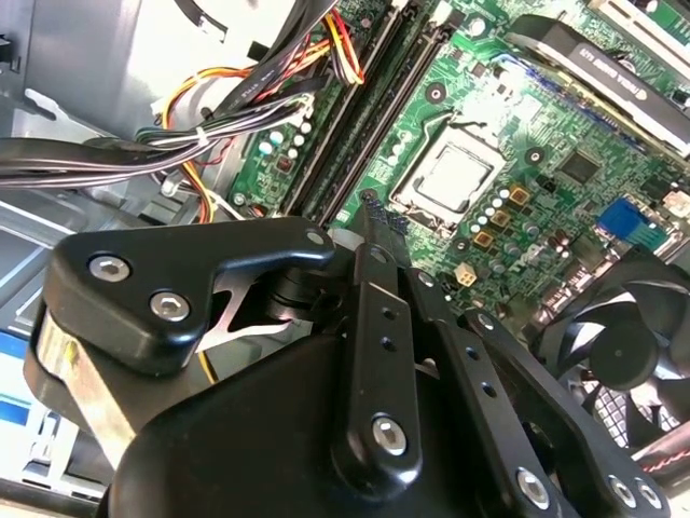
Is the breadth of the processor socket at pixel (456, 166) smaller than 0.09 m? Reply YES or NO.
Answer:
YES
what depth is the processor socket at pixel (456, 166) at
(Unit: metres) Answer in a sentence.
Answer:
The z-distance from the camera to the processor socket at pixel (456, 166) is 0.259 m.
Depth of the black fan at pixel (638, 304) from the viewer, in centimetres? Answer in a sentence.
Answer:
The black fan at pixel (638, 304) appears at a camera distance of 22.5 cm.
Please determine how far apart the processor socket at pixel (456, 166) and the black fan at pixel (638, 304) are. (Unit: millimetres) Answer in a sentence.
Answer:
Measured in 3D, the distance from the processor socket at pixel (456, 166) to the black fan at pixel (638, 304) is 124 mm.
